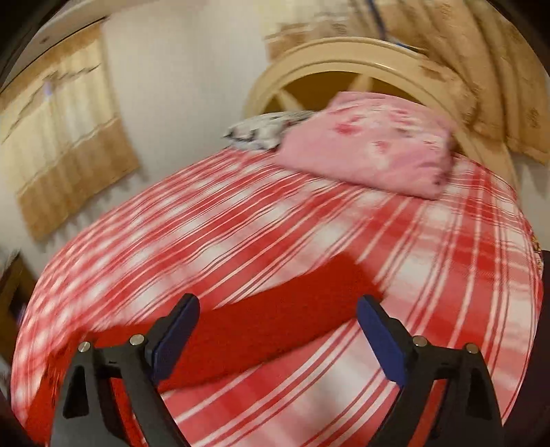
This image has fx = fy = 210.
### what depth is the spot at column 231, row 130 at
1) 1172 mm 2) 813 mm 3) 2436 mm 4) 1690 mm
1

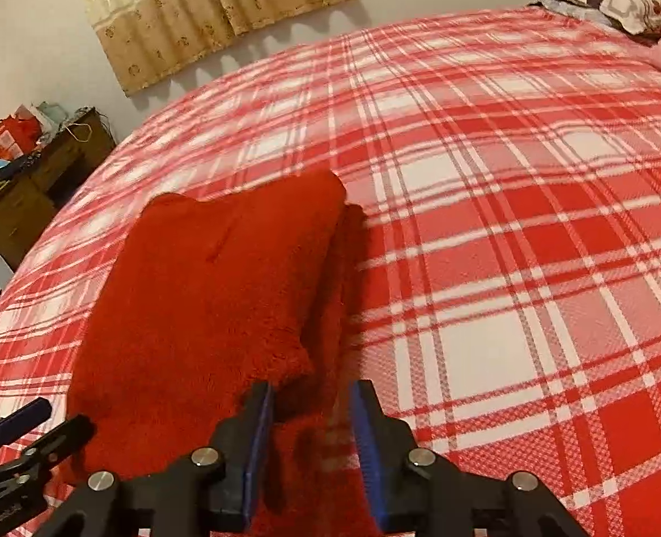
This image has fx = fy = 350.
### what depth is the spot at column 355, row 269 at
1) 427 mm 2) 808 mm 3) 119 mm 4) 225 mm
4

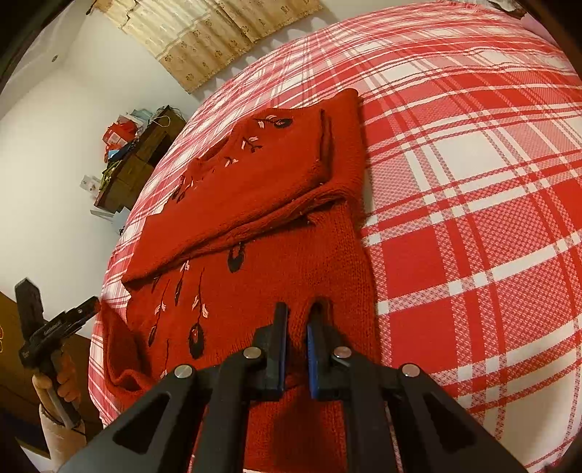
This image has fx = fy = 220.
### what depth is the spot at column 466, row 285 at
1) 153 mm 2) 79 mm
2

